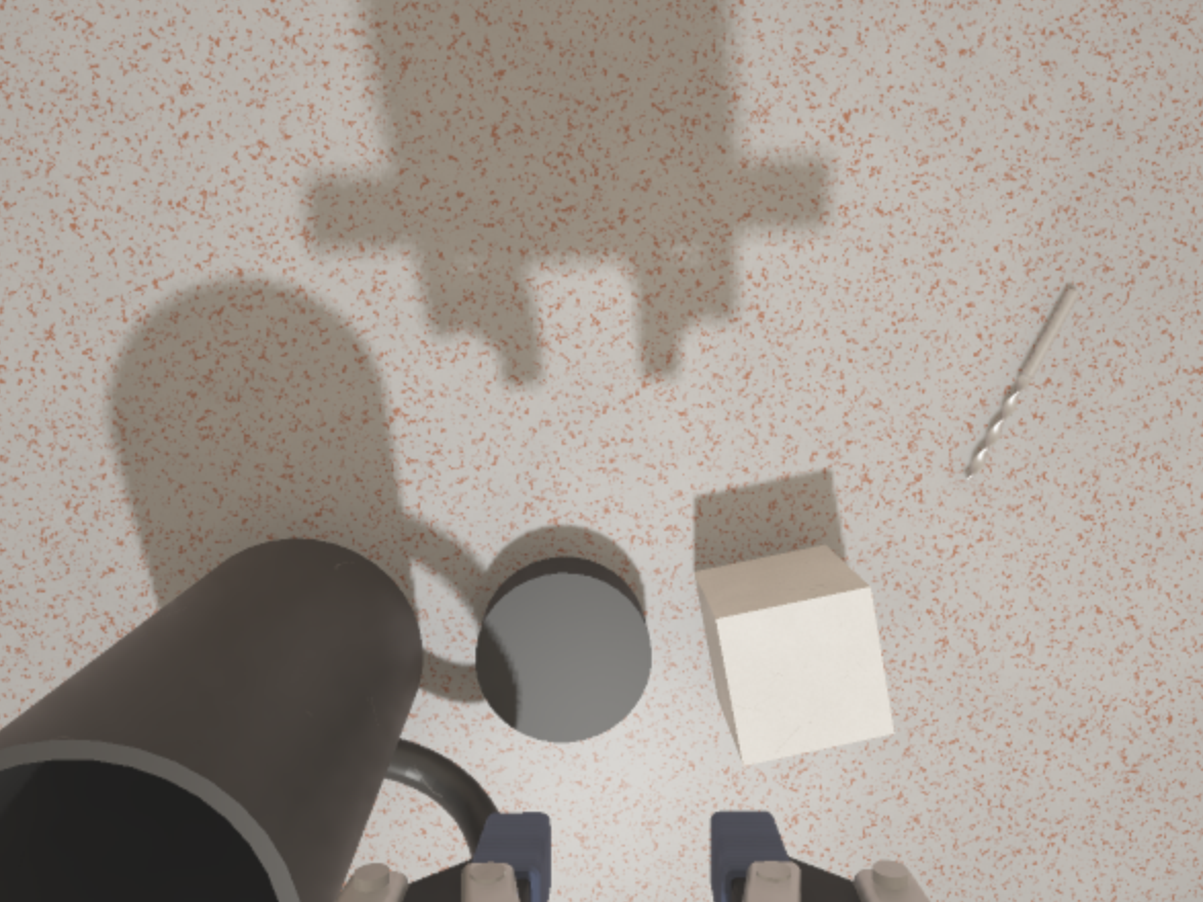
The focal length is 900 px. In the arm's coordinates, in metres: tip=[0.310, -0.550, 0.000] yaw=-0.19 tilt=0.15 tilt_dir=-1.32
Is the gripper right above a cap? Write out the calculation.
Cap: pixel (562, 650)
Where the gripper would land: (604, 625)
Gap right in the picture ≈ -0.011 m
Gap up in the picture ≈ -0.007 m
Picture right, in the arm's axes = (cos(yaw), sin(yaw)) = (cos(-0.19), sin(-0.19)) = (0.982, -0.189)
Picture up, in the arm's axes = (-sin(yaw), cos(yaw)) = (0.189, 0.982)
Move = gap right * picture right + gap up * picture up = -0.011 * (0.982, -0.189) + (-0.007) * (0.189, 0.982) = (-0.012, -0.005) m
Goal = tip + move = (0.310, -0.550) + (-0.012, -0.005) = (0.298, -0.555) m
Length of the move = sqrt((-0.012)^2 + (-0.005)^2) = 0.013 m
Lined up (within 0.02 m)? 0.013 < 0.02, so yes
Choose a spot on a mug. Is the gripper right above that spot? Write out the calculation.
Mug: pixel (228, 722)
Where the gripper would land: (604, 625)
Gap right in the picture ≈ -0.064 m
Gap up in the picture ≈ 0.016 m, after correcting for the viewing angle (in raw pixels, the point is below the landing spot)
Picture right, in the arm's axes = (cos(yaw), sin(yaw)) = (cos(-0.19), sin(-0.19)) = (0.982, -0.189)
Picture up, in the arm's axes = (-sin(yaw), cos(yaw)) = (0.189, 0.982)
Move = gap right * picture right + gap up * picture up = -0.064 * (0.982, -0.189) + 0.016 * (0.189, 0.982) = (-0.060, 0.028) m
Goal = tip + move = (0.310, -0.550) + (-0.060, 0.028) = (0.250, -0.522) m
Length of the move = sqrt((-0.060)^2 + 0.028^2) = 0.066 m
Lined up (within 0.02 m)? 0.066 >= 0.02, so no
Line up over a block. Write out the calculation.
Block: pixel (794, 652)
Where the gripper would land: (604, 625)
Gap right in the picture ≈ 0.045 m
Gap up in the picture ≈ -0.001 m
Picture right, in the arm's axes = (cos(yaw), sin(yaw)) = (cos(-0.19), sin(-0.19)) = (0.982, -0.189)
Picture up, in the arm's axes = (-sin(yaw), cos(yaw)) = (0.189, 0.982)
Move = gap right * picture right + gap up * picture up = 0.045 * (0.982, -0.189) + (-0.001) * (0.189, 0.982) = (0.044, -0.009) m
Goal = tip + move = (0.310, -0.550) + (0.044, -0.009) = (0.354, -0.559) m
Length of the move = sqrt(0.044^2 + (-0.009)^2) = 0.045 m
Lined up already (within 0.02 m)? 0.045 >= 0.02, so no
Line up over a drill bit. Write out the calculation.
Drill bit: pixel (1025, 376)
Where the gripper would land: (604, 625)
Gap right in the picture ≈ 0.118 m
Gap up in the picture ≈ 0.062 m
Picture right, in the arm's axes = (cos(yaw), sin(yaw)) = (cos(-0.19), sin(-0.19)) = (0.982, -0.189)
Picture up, in the arm's axes = (-sin(yaw), cos(yaw)) = (0.189, 0.982)
Move = gap right * picture right + gap up * picture up = 0.118 * (0.982, -0.189) + 0.062 * (0.189, 0.982) = (0.128, 0.039) m
Goal = tip + move = (0.310, -0.550) + (0.128, 0.039) = (0.438, -0.511) m
Length of the move = sqrt(0.128^2 + 0.039^2) = 0.134 m
Lined up already (within 0.02 m)? 0.134 >= 0.02, so no
